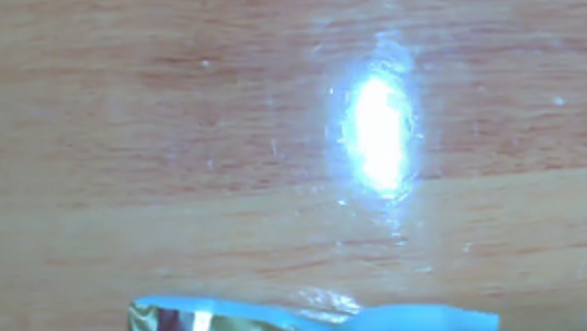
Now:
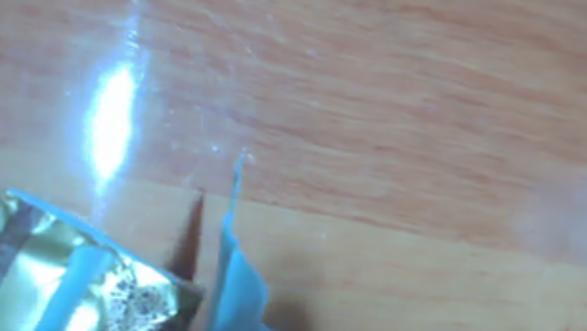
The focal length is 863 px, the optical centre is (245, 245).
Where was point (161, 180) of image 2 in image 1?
[489, 170]
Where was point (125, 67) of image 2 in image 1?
[398, 30]
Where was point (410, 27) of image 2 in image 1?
out of view
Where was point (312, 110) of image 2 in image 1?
out of view
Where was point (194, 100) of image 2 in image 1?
[509, 42]
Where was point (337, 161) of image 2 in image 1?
out of view
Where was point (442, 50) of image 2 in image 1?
out of view
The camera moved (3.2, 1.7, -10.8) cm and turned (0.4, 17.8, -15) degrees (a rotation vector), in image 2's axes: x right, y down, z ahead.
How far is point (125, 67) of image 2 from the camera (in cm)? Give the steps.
Same point in image 1: (398, 30)
Lens distortion: small
With the camera's turn undone = (398, 30) rotated by (-0.4, -17.8, 15) degrees = (180, 51)
Disparity in x = 180 − 125 = 55 px
Pixels from centre = 180 − 245 = -65 px
Depth = (focal length × move right − pixels from centre × move ahead) / disparity = (863 × 3.2 − (-65) × (-10.8)) / 55 = (2761.6 − 702) / 55 = 2059.6 / 55 = 37.4 cm
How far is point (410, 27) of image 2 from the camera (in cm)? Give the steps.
Same point in image 1: out of view, so can't triangulate
Depth by eye ≈ 39.9 cm
